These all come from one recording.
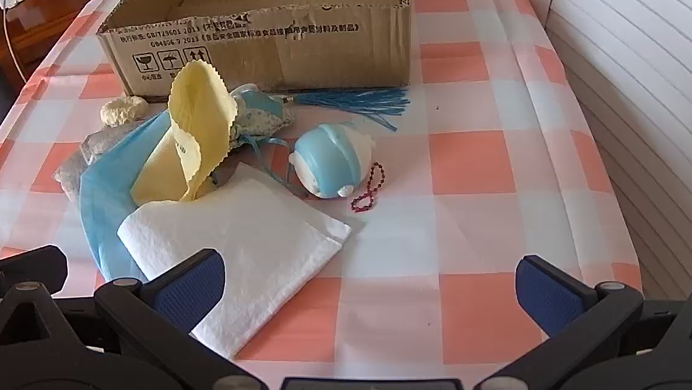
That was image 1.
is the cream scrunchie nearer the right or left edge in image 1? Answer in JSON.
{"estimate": "left"}
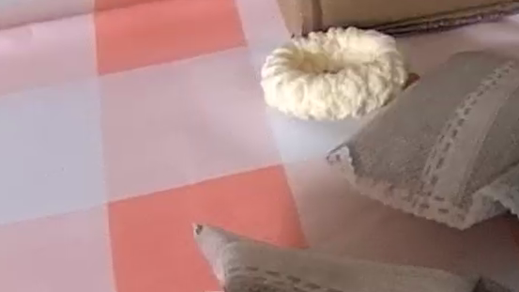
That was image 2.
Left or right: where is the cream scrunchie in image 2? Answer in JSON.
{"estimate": "right"}
